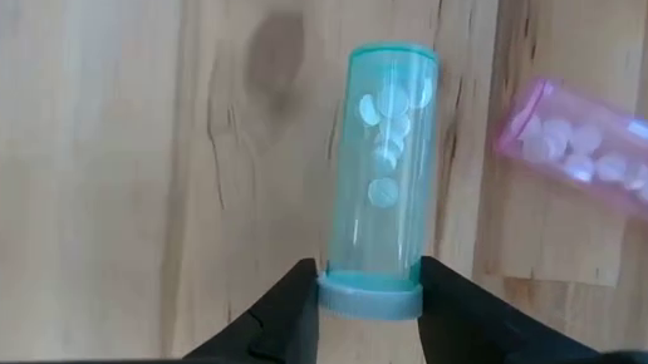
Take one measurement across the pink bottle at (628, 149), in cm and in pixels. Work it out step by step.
Actual size ≈ 2.6 cm
Opposite edges: (606, 204), (641, 119)
Apparent size = √((641 − 606)² + (204 − 119)²) = 92 px
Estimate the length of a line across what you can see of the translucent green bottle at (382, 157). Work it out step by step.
Actual size ≈ 6.7 cm
Opposite edges: (367, 318), (394, 42)
Apparent size = √((394 − 367)² + (318 − 42)²) = 277 px
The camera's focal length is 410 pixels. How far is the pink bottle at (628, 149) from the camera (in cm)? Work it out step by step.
Distance = focal length × actual size / apparent size = 410 × 2.6 / 92 = 11.6 cm
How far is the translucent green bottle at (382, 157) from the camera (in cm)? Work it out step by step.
Distance = focal length × actual size / apparent size = 410 × 6.7 / 277 = 9.9 cm
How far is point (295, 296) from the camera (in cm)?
8.1
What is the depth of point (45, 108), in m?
0.124
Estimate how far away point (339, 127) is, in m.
0.122
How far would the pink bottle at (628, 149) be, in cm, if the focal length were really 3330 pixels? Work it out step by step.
Distance = focal length × actual size / apparent size = 3330 × 2.6 / 92 = 94.1 cm
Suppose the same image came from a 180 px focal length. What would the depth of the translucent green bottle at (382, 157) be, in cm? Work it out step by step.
Distance = focal length × actual size / apparent size = 180 × 6.7 / 277 = 4.4 cm
